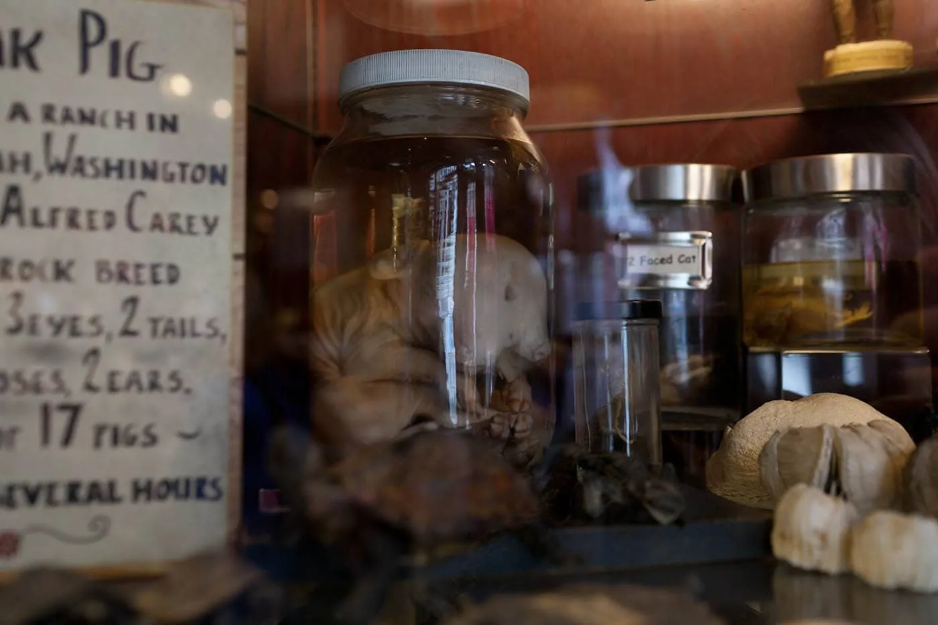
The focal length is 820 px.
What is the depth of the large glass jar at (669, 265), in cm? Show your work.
Edges: (664, 163), (666, 406)
Actual size: about 24.1 cm
Size in the image = sqrt((666 - 664)^2 + (406 - 163)^2) = 243 px
Distance from the camera = focal length * actual size / size in the image = 820 * 24.1 / 243 = 81.3 cm
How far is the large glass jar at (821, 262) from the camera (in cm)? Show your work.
Edges: (832, 153), (832, 346)
Actual size: about 17.4 cm
Size in the image = 346 - 153 = 193 px
Distance from the camera = focal length * actual size / size in the image = 820 * 17.4 / 193 = 73.9 cm
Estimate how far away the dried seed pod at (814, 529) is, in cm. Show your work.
Edges: (821, 489), (804, 569)
Actual size: about 4.0 cm
Size in the image = sqrt((821 - 804)^2 + (569 - 489)^2) = 82 px
Distance from the camera = focal length * actual size / size in the image = 820 * 4.0 / 82 = 40.0 cm
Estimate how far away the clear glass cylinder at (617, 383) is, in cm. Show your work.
Edges: (617, 301), (616, 452)
Actual size: about 11.4 cm
Size in the image = sqrt((617 - 616)^2 + (452 - 301)^2) = 151 px
Distance from the camera = focal length * actual size / size in the image = 820 * 11.4 / 151 = 61.9 cm
